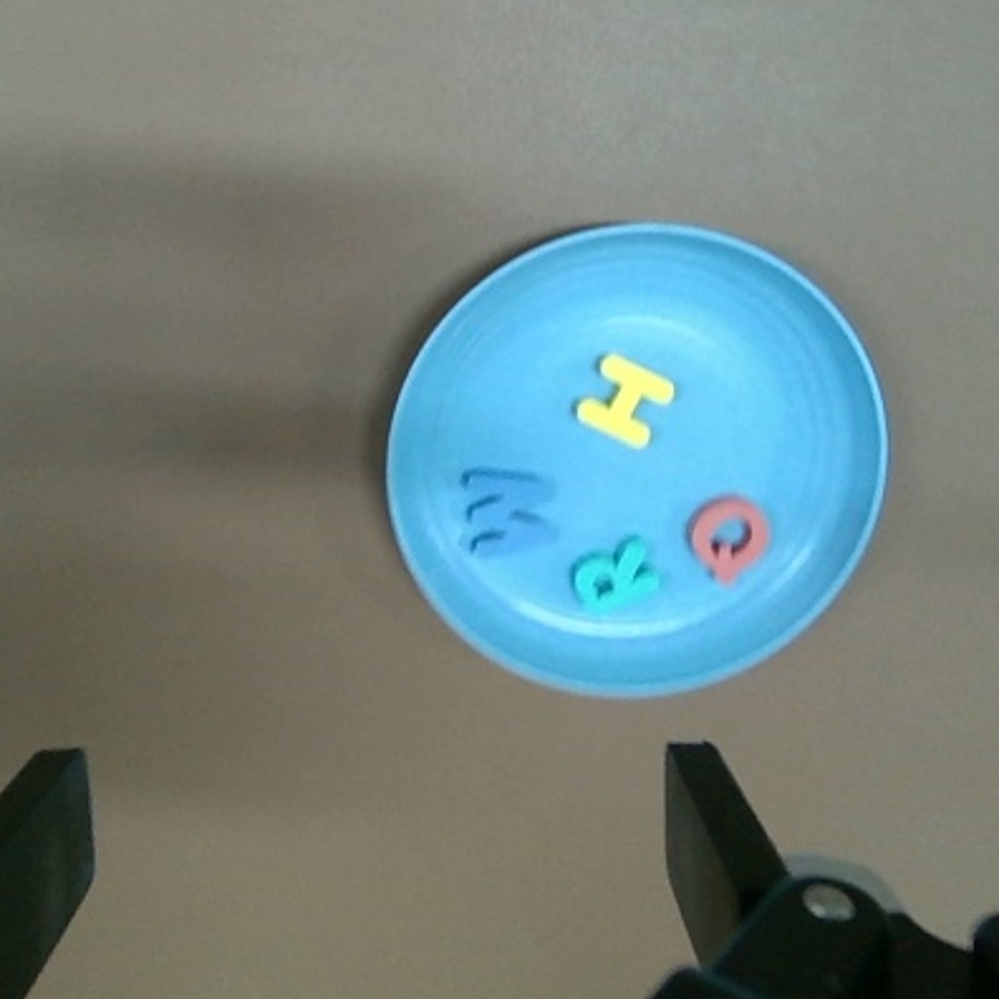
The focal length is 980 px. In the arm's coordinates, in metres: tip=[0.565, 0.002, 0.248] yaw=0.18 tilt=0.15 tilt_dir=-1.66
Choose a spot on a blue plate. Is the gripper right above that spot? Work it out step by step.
Blue plate: pixel (636, 437)
Spot straight below the gripper: (433, 400)
Error right in the picture ~ 0.082 m
Error up in the picture ~ -0.018 m
Picture right, in the arm's axes = (cos(yaw), sin(yaw)) = (cos(0.18), sin(0.18)) = (0.984, 0.179)
Picture up, in the arm's axes = (-sin(yaw), cos(yaw)) = (-0.179, 0.984)
Move = error right * picture right + error up * picture up = 0.082 * (0.984, 0.179) + (-0.018) * (-0.179, 0.984) = (0.084, -0.003) m
New position = tip + move = (0.565, 0.002) + (0.084, -0.003) = (0.649, -0.001) m
Distance to move = sqrt(0.084**2 + (-0.003)**2) = 0.084 m
Lined up (within 0.02 m)? 0.084 >= 0.02, so no
